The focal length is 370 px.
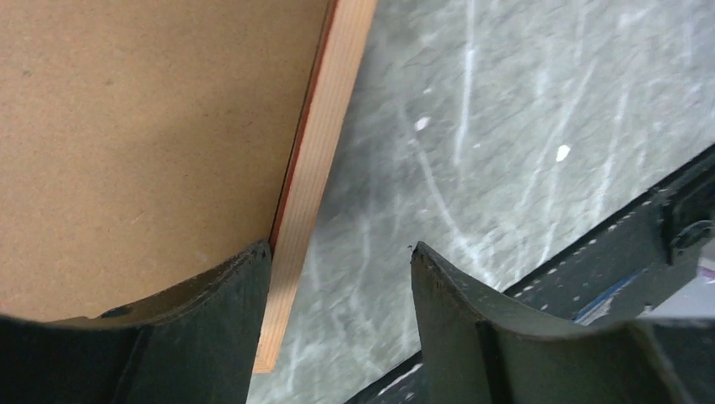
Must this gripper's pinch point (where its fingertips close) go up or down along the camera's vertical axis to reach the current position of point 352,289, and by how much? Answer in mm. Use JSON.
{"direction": "down", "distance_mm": 28}

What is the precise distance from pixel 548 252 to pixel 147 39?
0.256 meters

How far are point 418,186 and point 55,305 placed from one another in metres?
0.164

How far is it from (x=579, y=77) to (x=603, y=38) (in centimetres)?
2.5

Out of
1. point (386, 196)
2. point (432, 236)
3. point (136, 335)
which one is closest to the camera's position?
point (136, 335)

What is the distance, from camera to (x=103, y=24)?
0.116 meters

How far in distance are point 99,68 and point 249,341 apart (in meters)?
0.103

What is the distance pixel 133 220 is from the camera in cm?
14.0

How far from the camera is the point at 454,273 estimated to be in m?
0.106

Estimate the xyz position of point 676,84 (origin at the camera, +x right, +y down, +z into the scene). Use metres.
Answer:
(0.220, -0.082, 0.247)

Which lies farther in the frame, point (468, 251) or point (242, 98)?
point (468, 251)

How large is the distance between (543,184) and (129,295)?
0.229 metres

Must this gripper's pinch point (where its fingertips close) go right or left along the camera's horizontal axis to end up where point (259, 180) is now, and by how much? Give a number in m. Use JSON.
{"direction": "left", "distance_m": 0.035}

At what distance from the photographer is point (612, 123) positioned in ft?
0.767

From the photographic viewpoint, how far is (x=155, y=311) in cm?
7.5

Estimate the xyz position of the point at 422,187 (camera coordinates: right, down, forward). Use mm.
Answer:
(34, -9, 190)

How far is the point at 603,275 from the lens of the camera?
0.929 ft

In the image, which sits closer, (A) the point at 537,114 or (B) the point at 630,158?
(A) the point at 537,114

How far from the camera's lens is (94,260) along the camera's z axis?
0.139 m

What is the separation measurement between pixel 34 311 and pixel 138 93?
3.66 inches

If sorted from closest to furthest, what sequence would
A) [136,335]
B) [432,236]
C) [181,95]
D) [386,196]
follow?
[136,335] → [181,95] → [386,196] → [432,236]

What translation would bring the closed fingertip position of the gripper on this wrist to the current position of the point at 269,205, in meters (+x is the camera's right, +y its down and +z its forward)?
(-0.032, -0.017, 0.009)

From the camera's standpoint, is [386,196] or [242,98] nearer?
[242,98]

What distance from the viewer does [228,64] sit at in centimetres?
13.4

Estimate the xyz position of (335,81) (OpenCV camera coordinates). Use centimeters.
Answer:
(-0.8, -4.5, 13.4)

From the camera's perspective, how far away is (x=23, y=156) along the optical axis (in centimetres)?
12.0

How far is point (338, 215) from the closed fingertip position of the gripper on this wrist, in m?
0.029
